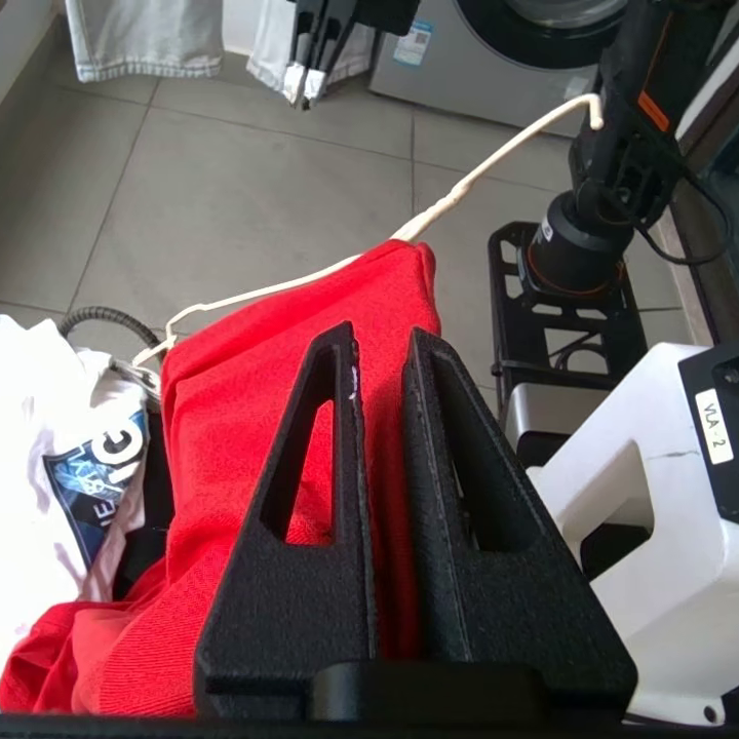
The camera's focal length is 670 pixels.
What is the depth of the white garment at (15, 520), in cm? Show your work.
Physical size ≈ 31.1 cm
Opposite edges: (4, 666), (31, 328)
Apparent size = √((31 − 4)² + (666 − 328)²) = 339 px
Distance = focal length × physical size ÷ apparent size = 670 × 31.1 ÷ 339 = 61.5 cm
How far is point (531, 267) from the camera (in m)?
0.694
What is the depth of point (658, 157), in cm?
53.7
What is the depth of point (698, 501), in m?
0.324
